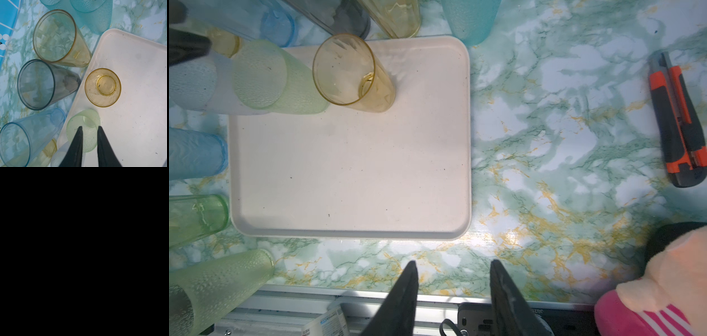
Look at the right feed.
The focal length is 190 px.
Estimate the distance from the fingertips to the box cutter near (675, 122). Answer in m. About 0.330 m
